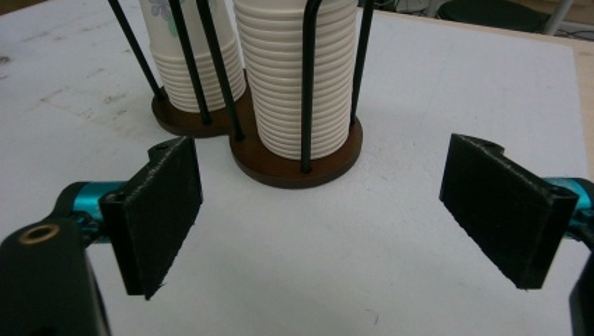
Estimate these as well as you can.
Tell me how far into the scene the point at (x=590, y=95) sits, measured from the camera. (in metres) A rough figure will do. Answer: About 0.29 metres.
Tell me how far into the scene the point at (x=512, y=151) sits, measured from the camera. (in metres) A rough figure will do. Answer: About 0.24 metres.
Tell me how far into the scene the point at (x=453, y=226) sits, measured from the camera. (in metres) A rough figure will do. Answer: About 0.19 metres.
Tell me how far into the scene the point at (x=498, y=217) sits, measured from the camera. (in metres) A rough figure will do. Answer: About 0.08 metres.
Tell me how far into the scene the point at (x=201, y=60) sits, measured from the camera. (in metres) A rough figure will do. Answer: About 0.24 metres.
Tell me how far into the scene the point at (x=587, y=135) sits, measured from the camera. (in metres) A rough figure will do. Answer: About 0.25 metres.
